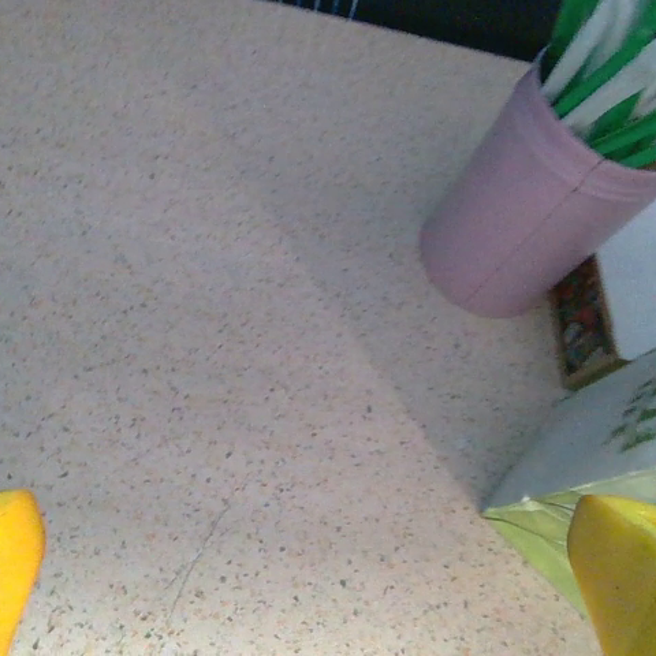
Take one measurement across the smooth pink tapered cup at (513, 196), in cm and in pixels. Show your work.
True span ≈ 9.6 cm
Opposite edges: (468, 164), (592, 253)
Span in pixels = sqrt((592 - 468)^2 + (253 - 164)^2) = 153 px
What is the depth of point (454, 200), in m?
0.362
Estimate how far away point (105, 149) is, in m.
0.402
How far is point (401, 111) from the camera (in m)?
0.483
